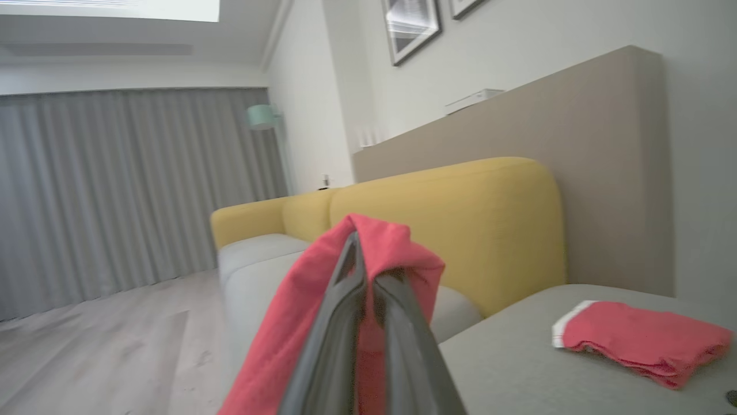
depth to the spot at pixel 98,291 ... 271.1 centimetres
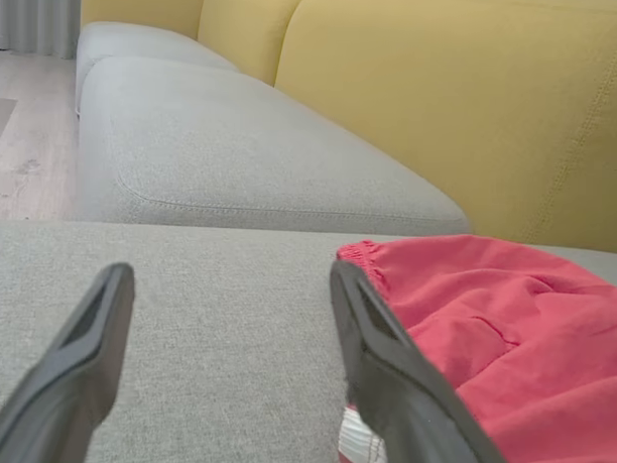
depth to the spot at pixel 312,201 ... 66.1 centimetres
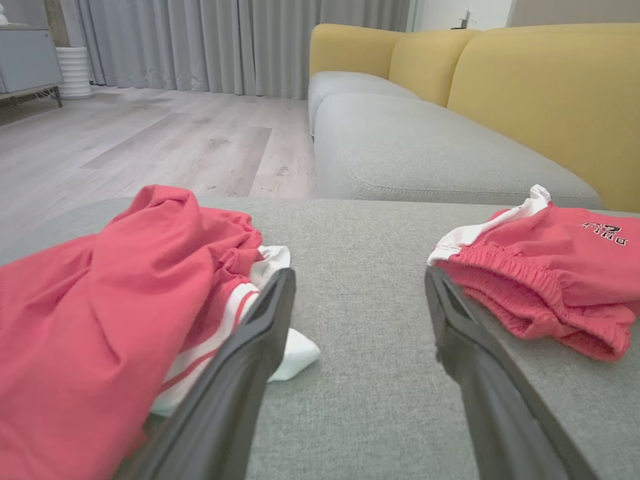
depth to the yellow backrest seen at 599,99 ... 67.4 centimetres
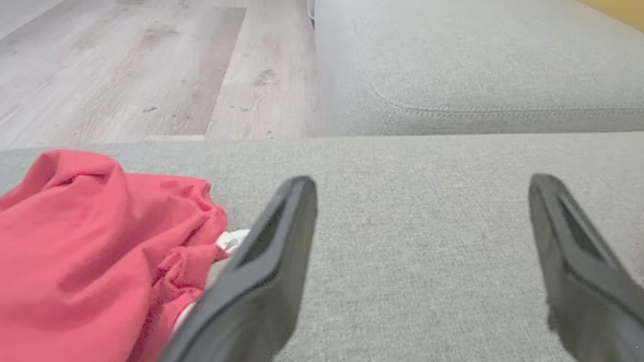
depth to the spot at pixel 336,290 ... 27.0 centimetres
